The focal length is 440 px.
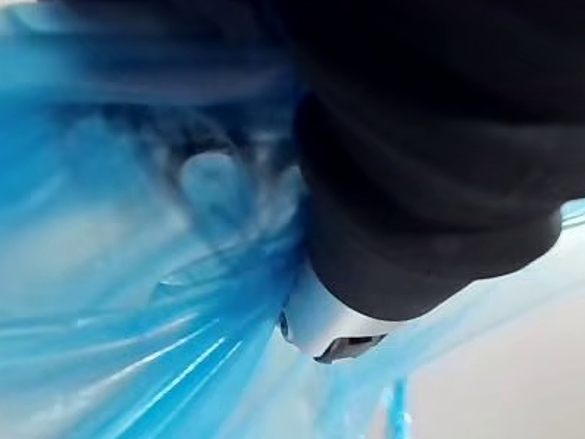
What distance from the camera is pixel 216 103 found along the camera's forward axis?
0.135 meters

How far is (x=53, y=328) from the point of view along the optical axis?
0.494 ft

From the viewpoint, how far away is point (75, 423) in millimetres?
155

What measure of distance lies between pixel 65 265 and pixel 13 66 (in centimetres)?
5.9

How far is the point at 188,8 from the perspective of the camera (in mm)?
118

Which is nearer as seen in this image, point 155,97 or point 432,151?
point 432,151

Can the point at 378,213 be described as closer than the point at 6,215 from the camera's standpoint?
Yes

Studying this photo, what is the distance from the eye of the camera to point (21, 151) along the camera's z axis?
140 millimetres

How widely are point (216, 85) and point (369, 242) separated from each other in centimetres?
6.7

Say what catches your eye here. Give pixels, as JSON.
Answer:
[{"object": "bag", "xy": [138, 378]}]

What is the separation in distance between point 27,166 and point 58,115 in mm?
19

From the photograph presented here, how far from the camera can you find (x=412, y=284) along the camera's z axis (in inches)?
4.08

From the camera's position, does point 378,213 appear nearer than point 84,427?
Yes

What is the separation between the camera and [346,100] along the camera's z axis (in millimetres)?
71

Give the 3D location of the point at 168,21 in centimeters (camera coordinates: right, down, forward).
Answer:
(-3.1, -5.0, 12.1)

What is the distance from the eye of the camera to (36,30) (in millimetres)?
124

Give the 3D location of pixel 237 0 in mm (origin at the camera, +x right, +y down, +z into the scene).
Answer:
(-13, -53, 115)

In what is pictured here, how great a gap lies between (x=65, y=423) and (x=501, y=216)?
0.509 ft
